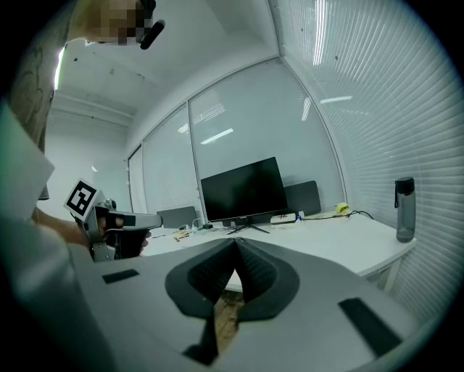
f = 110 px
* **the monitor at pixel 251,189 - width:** 343 mm
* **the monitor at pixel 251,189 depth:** 750 mm
